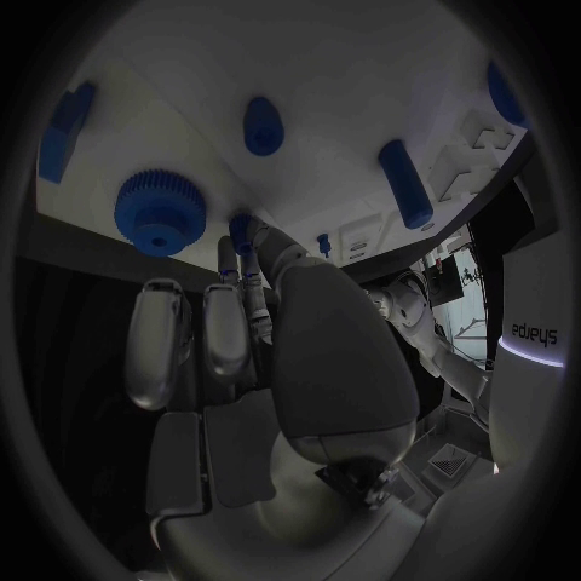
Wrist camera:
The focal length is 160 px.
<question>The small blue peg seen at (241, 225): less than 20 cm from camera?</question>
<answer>Yes.</answer>
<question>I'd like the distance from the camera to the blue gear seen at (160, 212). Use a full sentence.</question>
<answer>From the viewpoint of this photo, the blue gear seen at (160, 212) is 7.0 cm away.</answer>
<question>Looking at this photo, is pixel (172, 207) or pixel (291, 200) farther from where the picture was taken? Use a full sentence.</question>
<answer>Depth comparison of pixel (172, 207) and pixel (291, 200): the farther is pixel (291, 200).</answer>
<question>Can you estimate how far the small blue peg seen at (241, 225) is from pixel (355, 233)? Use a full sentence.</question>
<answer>The vector from pixel (355, 233) to the small blue peg seen at (241, 225) has a length of 12.8 cm.</answer>
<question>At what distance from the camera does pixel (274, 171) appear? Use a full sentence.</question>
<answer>The distance between the lens and pixel (274, 171) is 7.6 cm.</answer>
